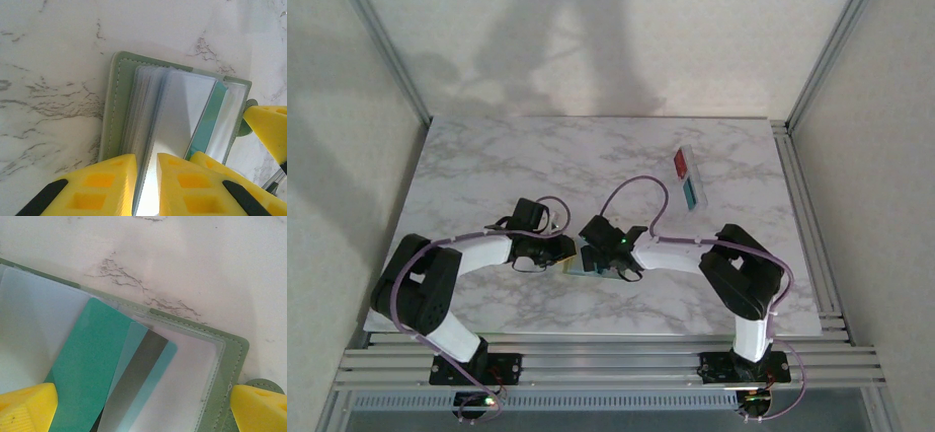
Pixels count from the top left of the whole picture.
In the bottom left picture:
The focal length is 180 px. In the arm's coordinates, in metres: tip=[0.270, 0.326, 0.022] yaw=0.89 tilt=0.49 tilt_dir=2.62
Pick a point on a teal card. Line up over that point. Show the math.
Teal card: pixel (90, 364)
Going straight down, the gripper lands at: (145, 391)
Gap right in the image ≈ -0.030 m
Gap up in the image ≈ 0.015 m
Image right, in the arm's axes = (cos(yaw), sin(yaw)) = (cos(0.89), sin(0.89)) = (0.629, 0.777)
Image up, in the arm's axes = (-sin(yaw), cos(yaw)) = (-0.777, 0.629)
Move = gap right * image right + gap up * image up = -0.030 * (0.629, 0.777) + 0.015 * (-0.777, 0.629) = (-0.031, -0.014) m
New position = tip + move = (0.270, 0.326) + (-0.031, -0.014) = (0.239, 0.312) m
Length of the move = sqrt((-0.031)^2 + (-0.014)^2) = 0.034 m
Already lined up (within 0.02 m)? 0.034 >= 0.02, so no
